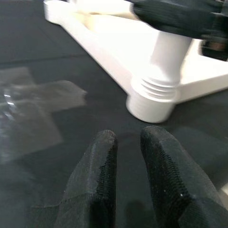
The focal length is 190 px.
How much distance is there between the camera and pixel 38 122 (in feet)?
0.645

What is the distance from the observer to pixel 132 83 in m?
0.212

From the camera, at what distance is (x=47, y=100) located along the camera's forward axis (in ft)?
0.733

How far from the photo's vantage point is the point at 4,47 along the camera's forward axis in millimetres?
294

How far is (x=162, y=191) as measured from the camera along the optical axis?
6.9 cm

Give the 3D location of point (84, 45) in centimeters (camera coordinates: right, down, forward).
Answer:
(-4.8, -11.3, 32.2)

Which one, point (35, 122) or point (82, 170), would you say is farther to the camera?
point (35, 122)

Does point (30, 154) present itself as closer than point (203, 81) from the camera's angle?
Yes

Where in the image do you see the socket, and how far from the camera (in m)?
[154,97], 0.198 m

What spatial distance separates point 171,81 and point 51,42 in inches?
9.38

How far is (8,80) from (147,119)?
173 millimetres

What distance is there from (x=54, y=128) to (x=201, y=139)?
0.521 feet

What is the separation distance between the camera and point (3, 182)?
0.474 feet

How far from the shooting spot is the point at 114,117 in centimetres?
22.0

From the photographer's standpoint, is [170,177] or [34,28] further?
[34,28]

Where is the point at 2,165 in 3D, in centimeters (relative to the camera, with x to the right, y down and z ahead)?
(-8.8, 4.1, 15.4)

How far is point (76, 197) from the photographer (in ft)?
0.196

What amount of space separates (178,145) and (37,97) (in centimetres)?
18.9
